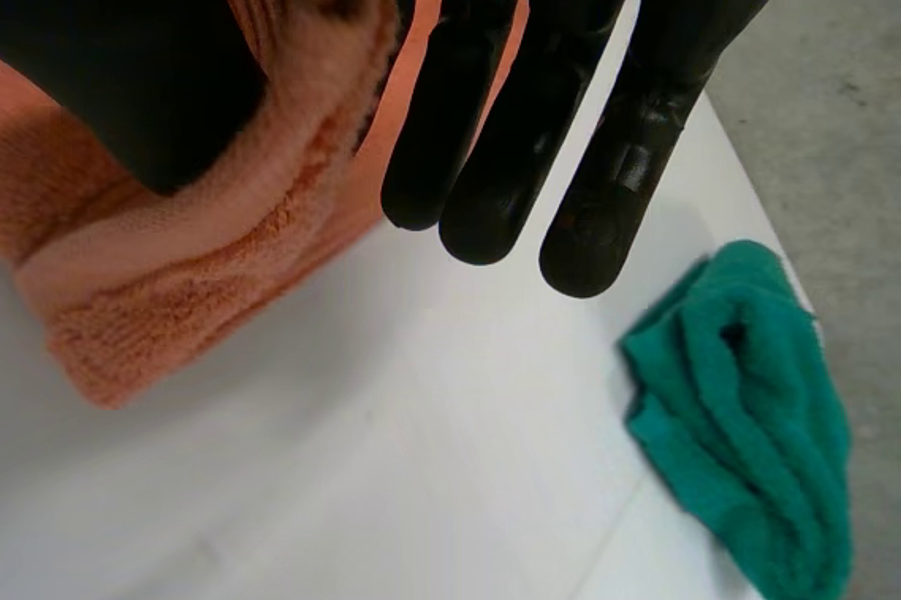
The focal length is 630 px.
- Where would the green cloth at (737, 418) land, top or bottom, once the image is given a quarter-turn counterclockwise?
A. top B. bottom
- A. top
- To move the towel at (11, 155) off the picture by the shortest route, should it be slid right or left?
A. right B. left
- B. left
